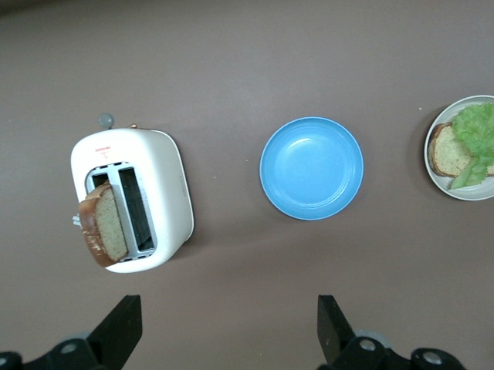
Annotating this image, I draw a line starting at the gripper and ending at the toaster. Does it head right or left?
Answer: Left.
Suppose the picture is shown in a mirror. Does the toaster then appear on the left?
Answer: No.
